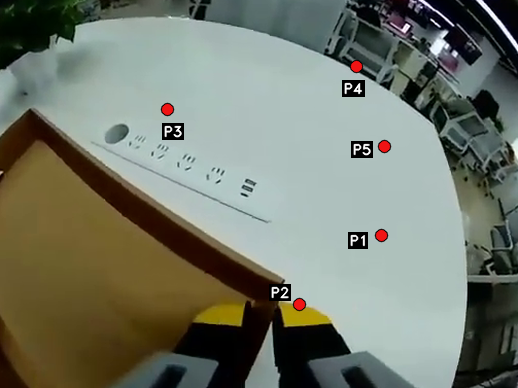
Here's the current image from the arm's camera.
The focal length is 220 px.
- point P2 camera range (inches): 8.2
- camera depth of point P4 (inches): 67.6
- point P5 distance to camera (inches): 15.0
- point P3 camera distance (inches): 12.0
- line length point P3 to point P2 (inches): 13.0
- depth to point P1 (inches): 10.8
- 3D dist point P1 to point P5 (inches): 8.0
